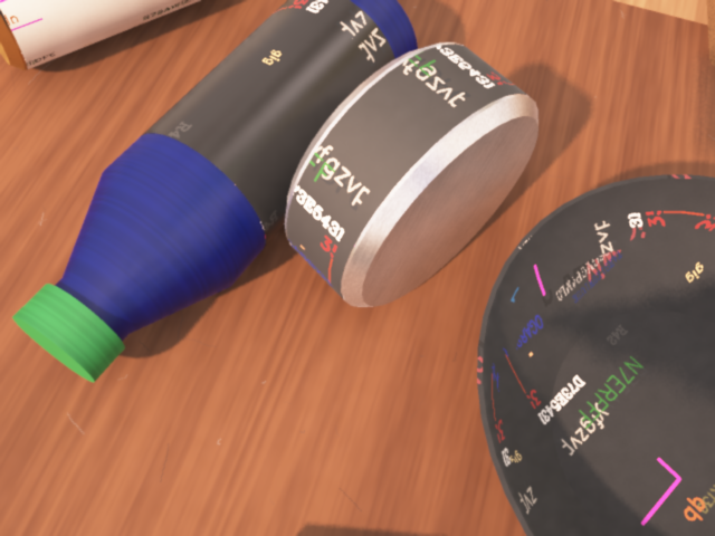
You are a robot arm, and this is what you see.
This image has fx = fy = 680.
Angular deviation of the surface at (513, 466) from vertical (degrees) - 39°
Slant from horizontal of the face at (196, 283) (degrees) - 79°
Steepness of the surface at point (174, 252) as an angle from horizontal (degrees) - 48°
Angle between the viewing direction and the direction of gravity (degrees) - 29°
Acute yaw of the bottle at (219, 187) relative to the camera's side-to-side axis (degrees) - 57°
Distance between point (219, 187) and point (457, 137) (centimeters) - 7 cm
